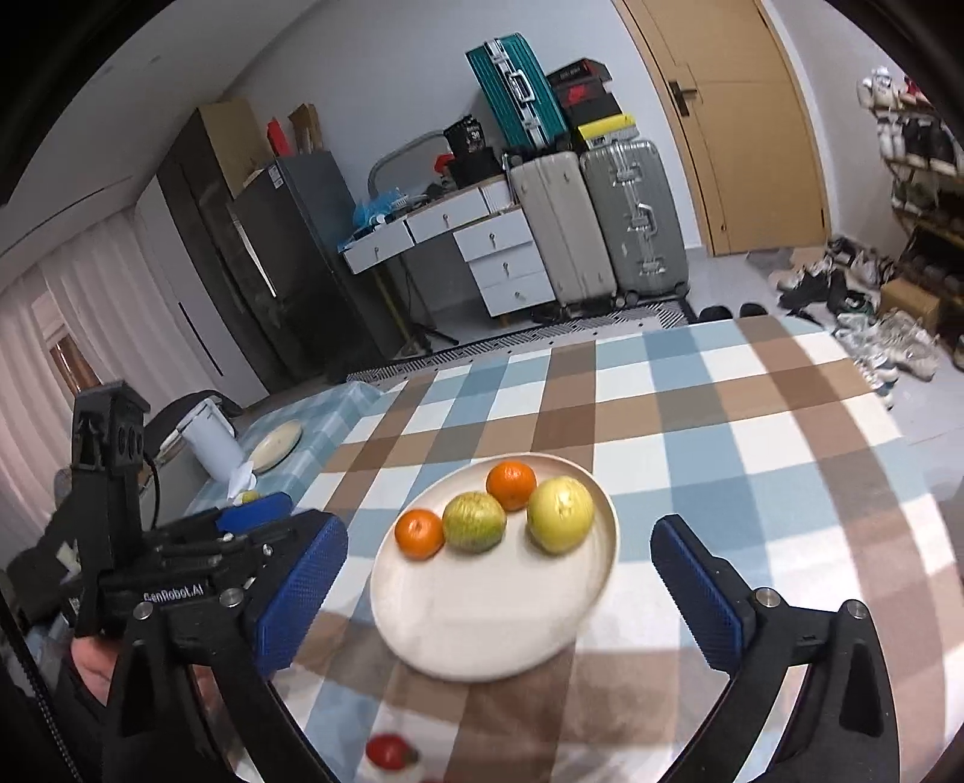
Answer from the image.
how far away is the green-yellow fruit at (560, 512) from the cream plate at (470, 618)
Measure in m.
0.102 m.
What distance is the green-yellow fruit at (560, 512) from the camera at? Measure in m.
0.236 m.
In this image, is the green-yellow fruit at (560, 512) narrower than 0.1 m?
Yes.
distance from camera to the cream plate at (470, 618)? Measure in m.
0.238 m.
